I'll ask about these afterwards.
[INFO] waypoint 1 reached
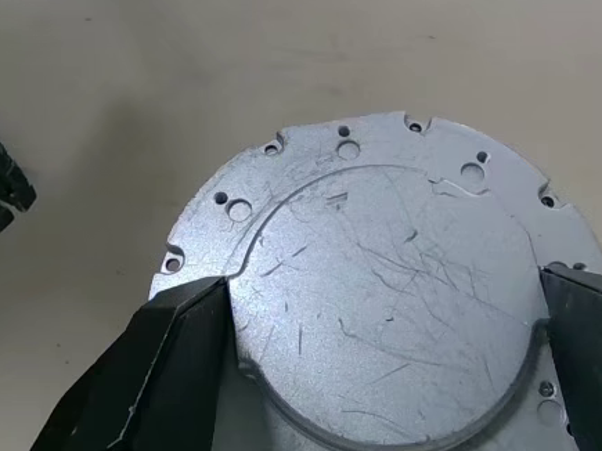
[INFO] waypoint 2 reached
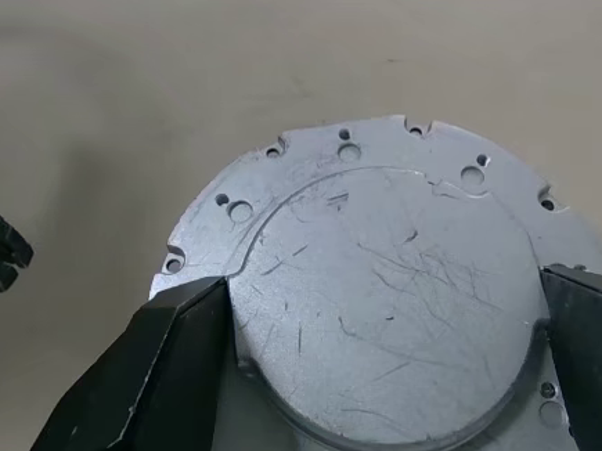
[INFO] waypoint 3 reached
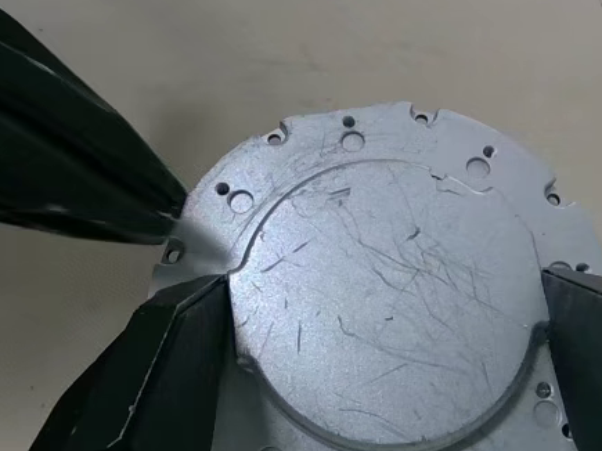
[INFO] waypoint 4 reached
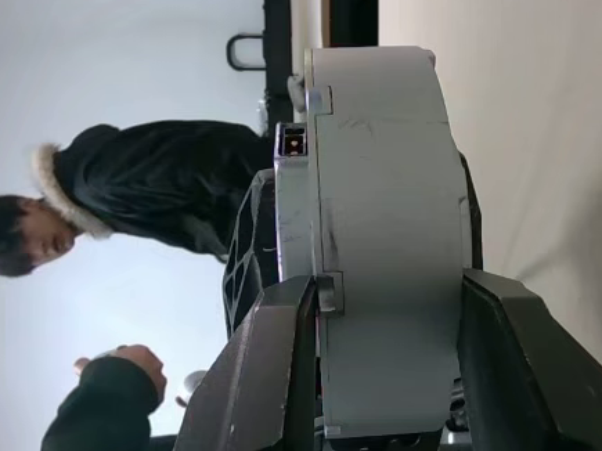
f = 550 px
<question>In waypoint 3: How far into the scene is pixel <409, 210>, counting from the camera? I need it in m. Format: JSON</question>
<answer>{"estimate_m": 0.101}</answer>
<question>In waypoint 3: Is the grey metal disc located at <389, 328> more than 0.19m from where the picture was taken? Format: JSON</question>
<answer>{"estimate": false}</answer>
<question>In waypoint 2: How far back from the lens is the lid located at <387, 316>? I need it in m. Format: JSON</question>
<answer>{"estimate_m": 0.092}</answer>
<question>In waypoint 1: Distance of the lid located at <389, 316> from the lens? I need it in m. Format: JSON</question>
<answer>{"estimate_m": 0.092}</answer>
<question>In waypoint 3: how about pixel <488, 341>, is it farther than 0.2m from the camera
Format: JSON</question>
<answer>{"estimate": false}</answer>
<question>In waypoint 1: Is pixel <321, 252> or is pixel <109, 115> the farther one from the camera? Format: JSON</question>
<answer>{"estimate": "pixel <109, 115>"}</answer>
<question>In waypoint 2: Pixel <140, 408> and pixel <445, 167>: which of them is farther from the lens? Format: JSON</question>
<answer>{"estimate": "pixel <445, 167>"}</answer>
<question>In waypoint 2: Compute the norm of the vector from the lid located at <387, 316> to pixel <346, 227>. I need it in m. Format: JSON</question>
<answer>{"estimate_m": 0.018}</answer>
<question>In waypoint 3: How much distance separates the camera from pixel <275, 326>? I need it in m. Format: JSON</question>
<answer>{"estimate_m": 0.095}</answer>
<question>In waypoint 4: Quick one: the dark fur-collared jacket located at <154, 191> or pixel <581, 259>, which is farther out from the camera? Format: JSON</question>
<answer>{"estimate": "dark fur-collared jacket located at <154, 191>"}</answer>
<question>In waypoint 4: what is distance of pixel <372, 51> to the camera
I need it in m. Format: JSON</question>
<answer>{"estimate_m": 0.115}</answer>
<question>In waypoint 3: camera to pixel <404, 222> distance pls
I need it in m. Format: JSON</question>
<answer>{"estimate_m": 0.100}</answer>
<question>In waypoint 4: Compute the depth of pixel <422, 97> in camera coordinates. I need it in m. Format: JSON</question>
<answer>{"estimate_m": 0.103}</answer>
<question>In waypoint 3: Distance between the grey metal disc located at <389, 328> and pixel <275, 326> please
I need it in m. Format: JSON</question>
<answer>{"estimate_m": 0.020}</answer>
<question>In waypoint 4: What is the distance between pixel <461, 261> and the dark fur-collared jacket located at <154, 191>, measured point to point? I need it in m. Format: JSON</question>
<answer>{"estimate_m": 1.075}</answer>
